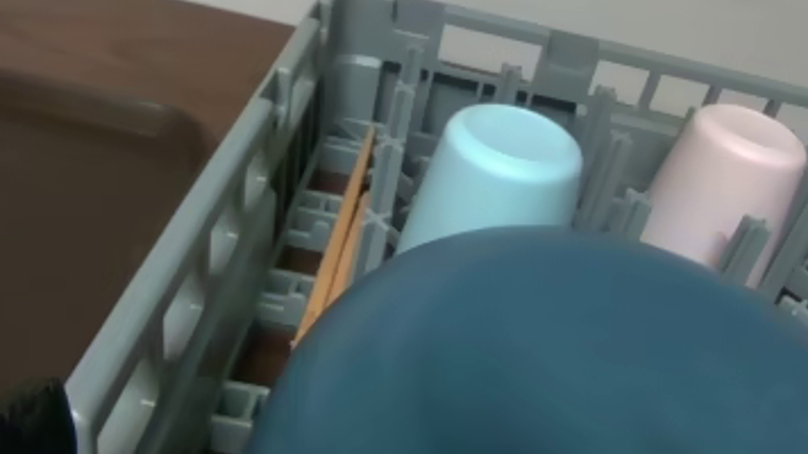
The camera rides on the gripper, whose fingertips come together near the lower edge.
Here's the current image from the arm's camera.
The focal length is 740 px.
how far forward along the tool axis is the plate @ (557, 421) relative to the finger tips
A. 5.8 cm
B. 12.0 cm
A
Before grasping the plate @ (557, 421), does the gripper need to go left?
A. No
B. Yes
A
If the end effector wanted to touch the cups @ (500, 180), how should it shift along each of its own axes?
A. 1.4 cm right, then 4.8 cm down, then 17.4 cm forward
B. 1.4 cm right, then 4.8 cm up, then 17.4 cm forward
A
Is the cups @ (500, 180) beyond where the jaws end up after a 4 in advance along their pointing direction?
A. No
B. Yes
B
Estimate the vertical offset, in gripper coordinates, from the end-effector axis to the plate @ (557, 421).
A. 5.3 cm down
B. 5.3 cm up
A
